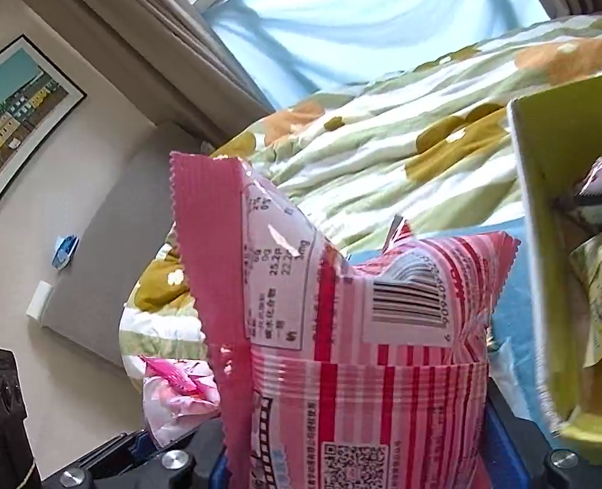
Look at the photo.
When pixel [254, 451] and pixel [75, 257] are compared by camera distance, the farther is pixel [75, 257].
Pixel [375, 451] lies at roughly three inches from the camera.
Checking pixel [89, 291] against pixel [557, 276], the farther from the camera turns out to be pixel [89, 291].
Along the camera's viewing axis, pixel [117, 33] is fifty-one inches out.
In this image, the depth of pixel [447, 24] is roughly forty-eight inches.
